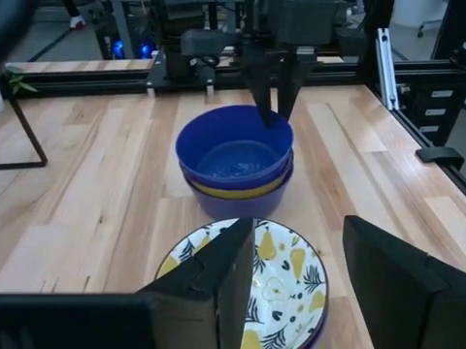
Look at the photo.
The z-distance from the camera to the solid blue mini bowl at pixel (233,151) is 0.36 m.
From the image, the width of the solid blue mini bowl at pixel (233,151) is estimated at 0.11 m.
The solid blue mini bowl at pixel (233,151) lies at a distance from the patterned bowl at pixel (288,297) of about 0.18 m.
